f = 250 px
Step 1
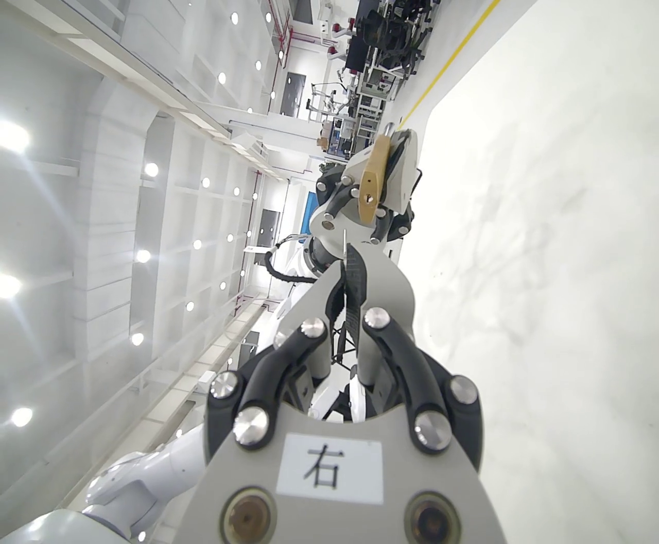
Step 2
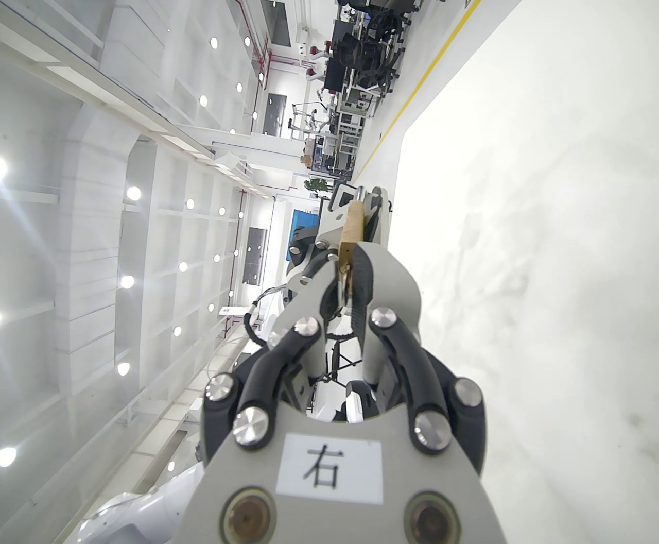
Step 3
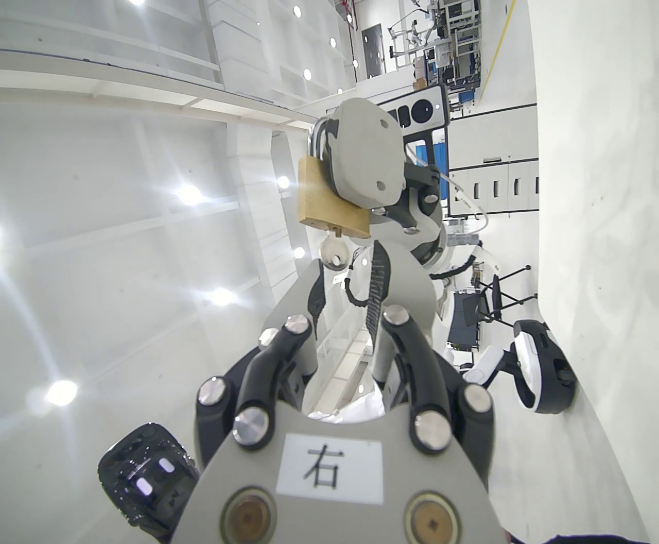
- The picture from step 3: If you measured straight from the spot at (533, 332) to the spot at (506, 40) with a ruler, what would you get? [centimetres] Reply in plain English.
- Somewhere around 351.3 cm.
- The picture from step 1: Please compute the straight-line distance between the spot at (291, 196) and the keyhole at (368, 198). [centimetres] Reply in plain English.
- About 658.4 cm.
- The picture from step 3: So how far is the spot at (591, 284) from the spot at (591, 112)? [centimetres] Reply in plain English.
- About 19.9 cm, straight-line.
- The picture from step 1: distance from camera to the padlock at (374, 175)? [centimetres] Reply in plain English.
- I'd say 14.9 cm.
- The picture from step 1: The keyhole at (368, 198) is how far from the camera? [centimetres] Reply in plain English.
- Looks like 16.3 cm.
